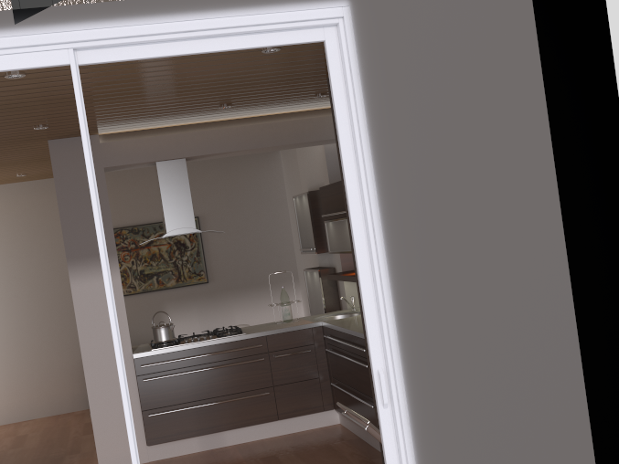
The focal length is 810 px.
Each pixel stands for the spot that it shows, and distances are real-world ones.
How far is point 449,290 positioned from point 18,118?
3254mm

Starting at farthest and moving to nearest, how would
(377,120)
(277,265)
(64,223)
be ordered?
(277,265), (64,223), (377,120)

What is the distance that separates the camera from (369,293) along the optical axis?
3470mm

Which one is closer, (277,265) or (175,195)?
(175,195)

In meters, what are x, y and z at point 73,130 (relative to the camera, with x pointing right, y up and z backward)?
(-1.79, 0.77, -6.11)

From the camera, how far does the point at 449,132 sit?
3524 mm

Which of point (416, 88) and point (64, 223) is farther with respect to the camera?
point (64, 223)

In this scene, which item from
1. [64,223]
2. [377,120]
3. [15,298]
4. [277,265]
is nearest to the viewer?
[377,120]

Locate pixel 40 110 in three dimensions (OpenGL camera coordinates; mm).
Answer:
(-1725, 777, -5169)

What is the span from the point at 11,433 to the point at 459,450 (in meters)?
6.39

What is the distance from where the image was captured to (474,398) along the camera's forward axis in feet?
11.5

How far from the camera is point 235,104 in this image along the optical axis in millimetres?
6089

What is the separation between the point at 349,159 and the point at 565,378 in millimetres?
1371

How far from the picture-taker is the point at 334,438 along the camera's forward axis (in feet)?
21.2

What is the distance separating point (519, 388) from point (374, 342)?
69 cm

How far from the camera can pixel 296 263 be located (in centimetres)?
989

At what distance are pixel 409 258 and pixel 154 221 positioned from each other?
21.1ft

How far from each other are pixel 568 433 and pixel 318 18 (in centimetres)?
211

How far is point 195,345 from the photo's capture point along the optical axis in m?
6.57

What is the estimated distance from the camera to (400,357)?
3437 millimetres

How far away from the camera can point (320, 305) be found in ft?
25.6

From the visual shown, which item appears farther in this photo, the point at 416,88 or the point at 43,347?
the point at 43,347

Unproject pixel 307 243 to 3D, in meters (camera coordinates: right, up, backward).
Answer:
(-0.02, -0.11, -7.95)
